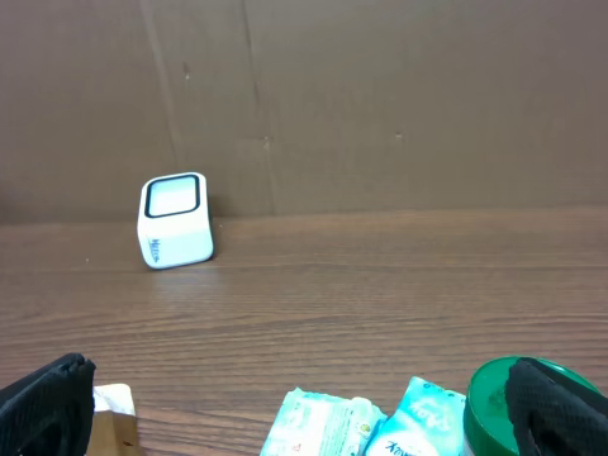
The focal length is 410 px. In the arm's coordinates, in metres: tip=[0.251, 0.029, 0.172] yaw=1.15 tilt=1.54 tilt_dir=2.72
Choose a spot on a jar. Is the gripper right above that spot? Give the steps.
Jar: at (492, 411)
Where the gripper would land: below the image
Offset right in the image ≈ 0.073 m
Offset up in the image ≈ 0.060 m
Image right, in the arm's axes = (cos(yaw), sin(yaw)) = (cos(1.15), sin(1.15)) = (0.408, 0.913)
Image up, in the arm's axes = (-sin(yaw), cos(yaw)) = (-0.913, 0.408)
Move = offset right · image right + offset up · image up = 0.073 · (0.408, 0.913) + 0.060 · (-0.913, 0.408) = (-0.025, 0.091) m
Target = tip + move = (0.251, 0.029) + (-0.025, 0.091) = (0.226, 0.120) m
Distance to move = √((-0.025)² + 0.091²) = 0.094 m
Lined up (within 0.02 m)? 0.094 ≥ 0.02, so no
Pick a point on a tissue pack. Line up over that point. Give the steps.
Tissue pack: at (327, 424)
Where the gripper would land: below the image
Offset right in the image ≈ -0.006 m
Offset up in the image ≈ 0.112 m
Image right, in the arm's axes = (cos(yaw), sin(yaw)) = (cos(1.15), sin(1.15)) = (0.408, 0.913)
Image up, in the arm's axes = (-sin(yaw), cos(yaw)) = (-0.913, 0.408)
Move = offset right · image right + offset up · image up = -0.006 · (0.408, 0.913) + 0.112 · (-0.913, 0.408) = (-0.105, 0.040) m
Target = tip + move = (0.251, 0.029) + (-0.105, 0.040) = (0.146, 0.069) m
Distance to move = √((-0.105)² + 0.040²) = 0.112 m
Already lined up (within 0.02 m)? 0.112 ≥ 0.02, so no
